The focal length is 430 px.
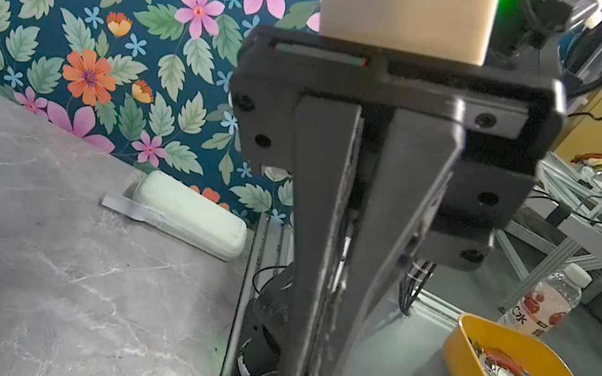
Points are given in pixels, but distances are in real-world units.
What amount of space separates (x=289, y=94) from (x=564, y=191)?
0.733 m

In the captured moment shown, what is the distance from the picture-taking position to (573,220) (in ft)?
2.253

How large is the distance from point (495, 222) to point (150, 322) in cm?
42.8

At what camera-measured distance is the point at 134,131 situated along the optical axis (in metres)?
0.722

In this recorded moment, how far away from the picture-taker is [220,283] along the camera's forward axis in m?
0.584

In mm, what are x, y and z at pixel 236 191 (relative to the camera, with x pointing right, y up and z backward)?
(-121, -6, -763)

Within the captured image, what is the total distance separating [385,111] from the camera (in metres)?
0.126

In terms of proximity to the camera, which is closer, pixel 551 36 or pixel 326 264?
pixel 326 264

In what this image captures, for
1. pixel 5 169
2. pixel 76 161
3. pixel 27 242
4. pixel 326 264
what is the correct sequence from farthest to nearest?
pixel 76 161 → pixel 5 169 → pixel 27 242 → pixel 326 264

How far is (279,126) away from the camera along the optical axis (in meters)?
0.150

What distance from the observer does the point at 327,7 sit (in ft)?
0.424

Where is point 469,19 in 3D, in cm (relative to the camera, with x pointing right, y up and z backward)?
(4.5, 4.2, -11.7)

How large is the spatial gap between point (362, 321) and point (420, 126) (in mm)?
52

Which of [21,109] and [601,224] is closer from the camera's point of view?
[21,109]

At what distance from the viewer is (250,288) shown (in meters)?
0.607

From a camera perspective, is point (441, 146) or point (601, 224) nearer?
point (441, 146)

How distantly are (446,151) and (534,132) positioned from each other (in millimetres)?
36

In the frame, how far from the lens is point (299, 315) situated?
0.107 m

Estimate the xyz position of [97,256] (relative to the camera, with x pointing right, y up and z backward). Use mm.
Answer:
(-253, -78, -509)

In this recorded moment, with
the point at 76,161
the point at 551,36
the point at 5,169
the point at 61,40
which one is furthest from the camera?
the point at 61,40

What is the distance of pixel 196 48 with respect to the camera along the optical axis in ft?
2.159

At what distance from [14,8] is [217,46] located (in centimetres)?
32.2

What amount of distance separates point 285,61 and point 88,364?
0.396 m
